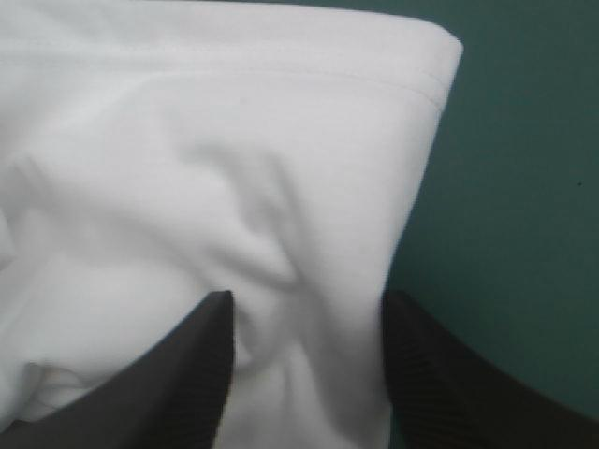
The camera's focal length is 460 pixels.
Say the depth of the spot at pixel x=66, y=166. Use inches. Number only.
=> 6.3
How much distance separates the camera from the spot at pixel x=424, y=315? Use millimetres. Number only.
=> 102
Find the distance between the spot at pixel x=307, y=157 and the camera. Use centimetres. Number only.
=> 15.0
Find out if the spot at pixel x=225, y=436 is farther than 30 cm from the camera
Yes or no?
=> No.
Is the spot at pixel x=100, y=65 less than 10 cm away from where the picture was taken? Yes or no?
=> No.
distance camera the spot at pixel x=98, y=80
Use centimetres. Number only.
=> 16.8
